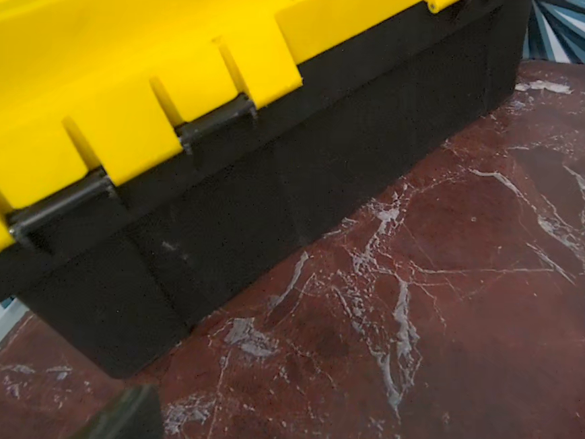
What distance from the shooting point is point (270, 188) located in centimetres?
24.2

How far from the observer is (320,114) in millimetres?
226

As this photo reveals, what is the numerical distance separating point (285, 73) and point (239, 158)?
0.05 m

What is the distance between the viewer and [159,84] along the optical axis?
162 millimetres

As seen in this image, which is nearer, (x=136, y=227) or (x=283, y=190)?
(x=136, y=227)

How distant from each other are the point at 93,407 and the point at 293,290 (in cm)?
11.1

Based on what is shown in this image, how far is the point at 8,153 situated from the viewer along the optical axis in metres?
0.15

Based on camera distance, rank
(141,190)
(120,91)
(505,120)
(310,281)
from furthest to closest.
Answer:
(505,120)
(310,281)
(141,190)
(120,91)

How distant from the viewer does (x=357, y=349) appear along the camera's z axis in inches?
9.85

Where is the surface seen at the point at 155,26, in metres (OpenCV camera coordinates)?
(-0.047, -0.064, 0.161)

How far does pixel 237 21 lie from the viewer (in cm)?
16.7

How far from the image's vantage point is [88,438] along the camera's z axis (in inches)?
3.49

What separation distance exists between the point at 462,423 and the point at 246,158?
0.15 m

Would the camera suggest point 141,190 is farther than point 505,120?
No

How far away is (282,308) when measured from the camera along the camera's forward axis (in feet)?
0.90

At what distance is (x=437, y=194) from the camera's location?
0.30m

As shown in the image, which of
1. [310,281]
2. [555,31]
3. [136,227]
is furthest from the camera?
[555,31]

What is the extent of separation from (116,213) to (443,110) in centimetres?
21.1

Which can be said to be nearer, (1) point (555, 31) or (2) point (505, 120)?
(2) point (505, 120)

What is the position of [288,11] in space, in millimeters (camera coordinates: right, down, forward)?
(-2, -77, 171)

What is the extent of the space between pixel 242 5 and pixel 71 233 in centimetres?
9.9

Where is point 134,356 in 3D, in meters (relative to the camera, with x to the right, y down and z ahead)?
(-0.077, 0.062, 0.260)
